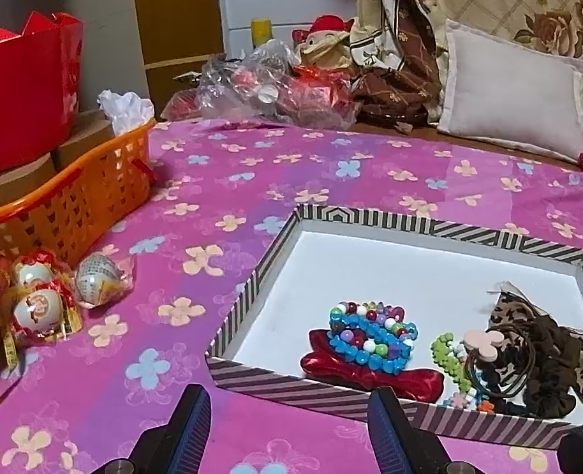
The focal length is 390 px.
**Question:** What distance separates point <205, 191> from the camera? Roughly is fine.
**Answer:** 22 in

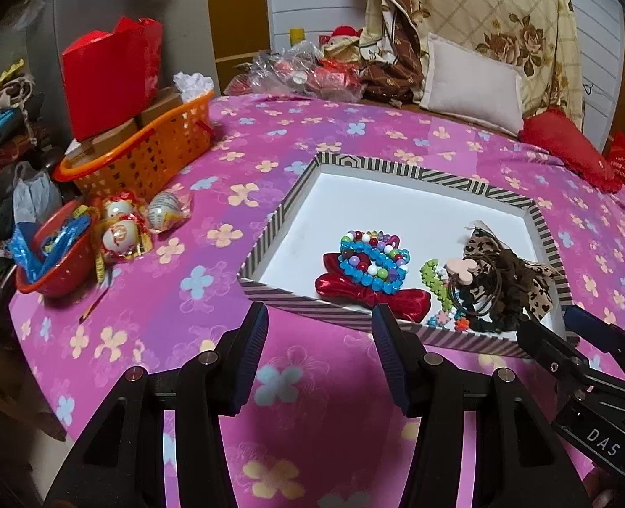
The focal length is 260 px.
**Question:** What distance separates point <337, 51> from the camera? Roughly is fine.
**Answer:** 30 in

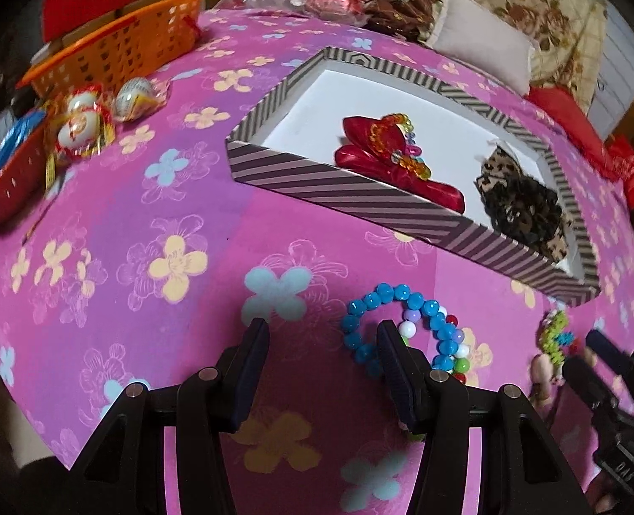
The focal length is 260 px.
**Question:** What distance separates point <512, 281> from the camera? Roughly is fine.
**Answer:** 6 in

